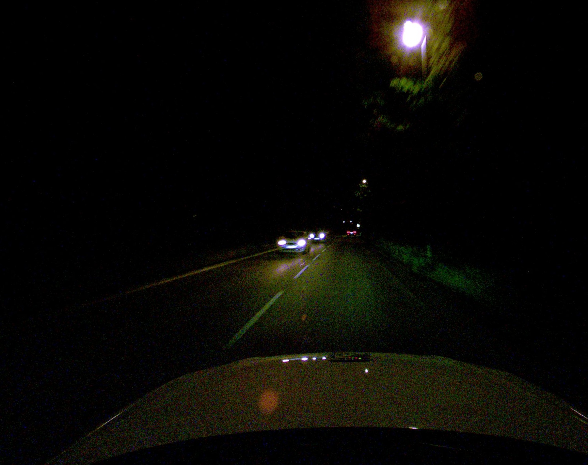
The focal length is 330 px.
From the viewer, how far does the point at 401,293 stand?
7447 mm

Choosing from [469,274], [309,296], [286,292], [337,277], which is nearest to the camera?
[469,274]

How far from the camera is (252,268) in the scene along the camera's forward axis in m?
13.5

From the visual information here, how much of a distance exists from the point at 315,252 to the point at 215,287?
500 inches

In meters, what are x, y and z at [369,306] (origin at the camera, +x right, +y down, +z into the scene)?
(1.48, 1.45, 6.38)

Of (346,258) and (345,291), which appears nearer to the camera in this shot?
(345,291)

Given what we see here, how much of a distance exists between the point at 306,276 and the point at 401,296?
4.09 m

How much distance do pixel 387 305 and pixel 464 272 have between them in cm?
214

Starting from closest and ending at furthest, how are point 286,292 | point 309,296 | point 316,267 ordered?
1. point 309,296
2. point 286,292
3. point 316,267

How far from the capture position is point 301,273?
11.7 m

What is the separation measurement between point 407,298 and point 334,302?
1.60m

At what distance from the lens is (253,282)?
998 cm

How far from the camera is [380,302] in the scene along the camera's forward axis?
6.68 metres

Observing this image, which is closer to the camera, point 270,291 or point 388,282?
point 270,291

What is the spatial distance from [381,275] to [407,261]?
208cm

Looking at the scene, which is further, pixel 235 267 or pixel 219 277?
pixel 235 267

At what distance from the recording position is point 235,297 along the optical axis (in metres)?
7.82

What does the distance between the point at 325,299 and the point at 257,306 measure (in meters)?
1.44

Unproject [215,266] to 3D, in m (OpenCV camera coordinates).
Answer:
(-3.19, 1.38, 14.10)

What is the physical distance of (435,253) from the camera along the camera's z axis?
1219cm

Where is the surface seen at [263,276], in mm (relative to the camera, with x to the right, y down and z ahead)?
(-1004, 1426, 11110)

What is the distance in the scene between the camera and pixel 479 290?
5.57m

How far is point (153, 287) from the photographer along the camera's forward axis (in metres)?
9.77
